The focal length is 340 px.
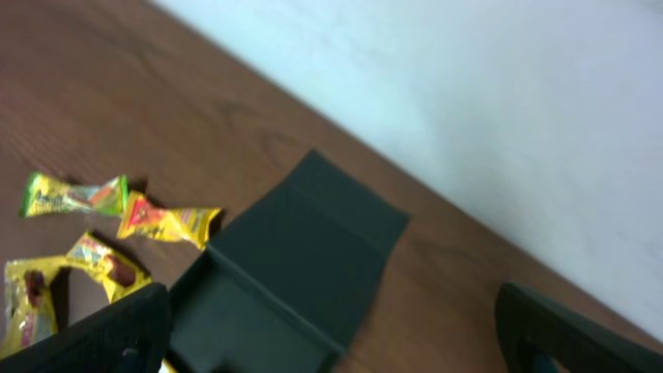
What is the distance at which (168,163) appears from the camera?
1.662 feet

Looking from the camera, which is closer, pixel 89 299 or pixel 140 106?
pixel 89 299

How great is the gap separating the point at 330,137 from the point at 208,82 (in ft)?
0.768

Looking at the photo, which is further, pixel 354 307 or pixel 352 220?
pixel 352 220

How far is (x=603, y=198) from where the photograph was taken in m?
0.428

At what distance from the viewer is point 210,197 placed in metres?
0.497

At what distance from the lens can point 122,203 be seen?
17.42 inches

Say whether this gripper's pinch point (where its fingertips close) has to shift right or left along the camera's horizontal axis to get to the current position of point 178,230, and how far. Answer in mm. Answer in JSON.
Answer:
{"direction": "left", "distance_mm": 194}

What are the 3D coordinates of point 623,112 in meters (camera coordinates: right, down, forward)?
(0.311, -0.076, 0.351)

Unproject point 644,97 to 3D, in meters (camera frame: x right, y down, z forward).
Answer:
(0.315, -0.086, 0.332)

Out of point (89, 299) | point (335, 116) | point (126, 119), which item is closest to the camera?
point (89, 299)

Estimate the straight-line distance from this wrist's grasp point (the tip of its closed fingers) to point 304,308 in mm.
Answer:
310

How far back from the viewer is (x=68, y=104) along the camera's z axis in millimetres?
514

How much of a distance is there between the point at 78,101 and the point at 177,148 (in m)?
0.174

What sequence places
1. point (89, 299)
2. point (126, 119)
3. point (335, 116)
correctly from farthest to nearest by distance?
point (335, 116), point (126, 119), point (89, 299)

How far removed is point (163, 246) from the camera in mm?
454

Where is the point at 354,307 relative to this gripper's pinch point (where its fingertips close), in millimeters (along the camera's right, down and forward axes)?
(33, 117, 321)

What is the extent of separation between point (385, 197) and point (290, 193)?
0.159 meters

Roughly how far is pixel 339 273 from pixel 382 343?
11.8cm

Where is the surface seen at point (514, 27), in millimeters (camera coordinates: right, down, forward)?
(198, -167, 355)

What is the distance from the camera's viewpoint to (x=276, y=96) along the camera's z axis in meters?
0.602

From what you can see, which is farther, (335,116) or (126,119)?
(335,116)

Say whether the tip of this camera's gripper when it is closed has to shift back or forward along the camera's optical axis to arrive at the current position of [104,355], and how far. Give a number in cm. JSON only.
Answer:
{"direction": "back", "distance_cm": 2.7}

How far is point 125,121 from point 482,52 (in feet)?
1.694

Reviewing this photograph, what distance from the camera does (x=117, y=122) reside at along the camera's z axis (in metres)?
0.517

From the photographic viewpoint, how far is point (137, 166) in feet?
1.622

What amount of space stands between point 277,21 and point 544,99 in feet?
1.304
